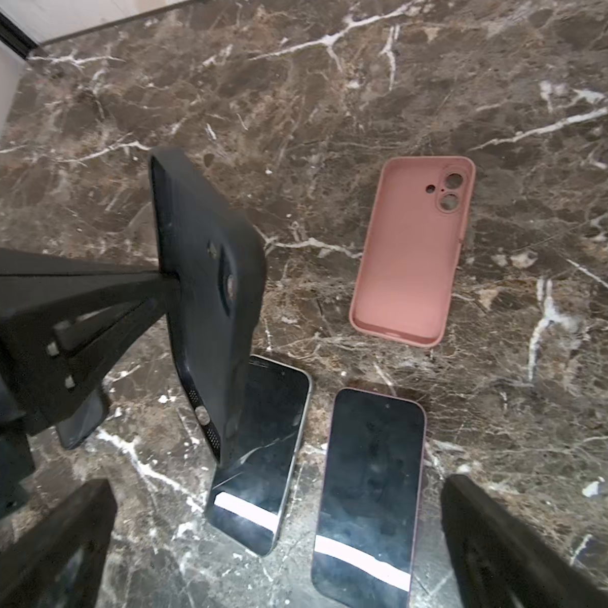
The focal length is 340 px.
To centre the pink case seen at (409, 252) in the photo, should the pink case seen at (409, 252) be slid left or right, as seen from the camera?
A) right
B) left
B

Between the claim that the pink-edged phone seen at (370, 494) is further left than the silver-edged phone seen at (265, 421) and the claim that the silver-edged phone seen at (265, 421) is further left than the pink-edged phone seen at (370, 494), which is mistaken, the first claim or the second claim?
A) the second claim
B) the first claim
B

